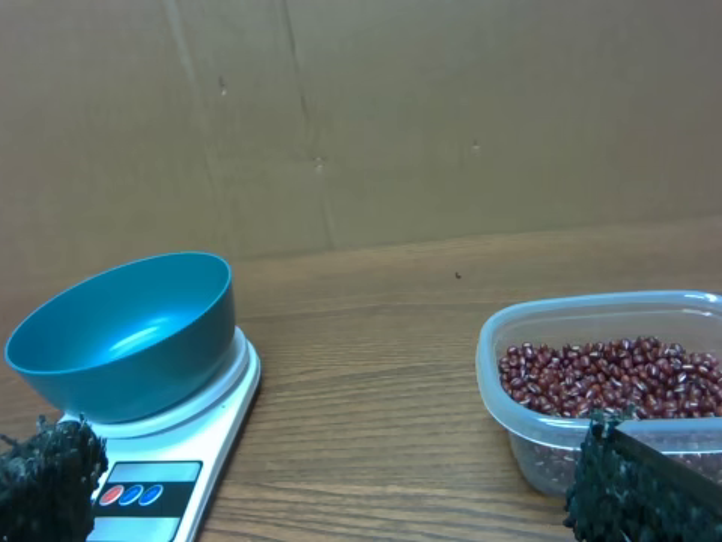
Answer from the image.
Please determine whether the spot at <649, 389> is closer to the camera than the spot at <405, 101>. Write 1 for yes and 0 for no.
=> 1
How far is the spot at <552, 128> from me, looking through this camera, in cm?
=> 54.7 cm
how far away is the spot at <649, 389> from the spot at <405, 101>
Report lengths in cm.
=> 39.5 cm
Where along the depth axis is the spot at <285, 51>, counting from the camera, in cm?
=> 55.2 cm
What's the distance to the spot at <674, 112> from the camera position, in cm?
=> 52.2 cm
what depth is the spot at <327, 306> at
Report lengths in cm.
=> 51.7 cm
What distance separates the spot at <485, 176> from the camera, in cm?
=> 58.1 cm
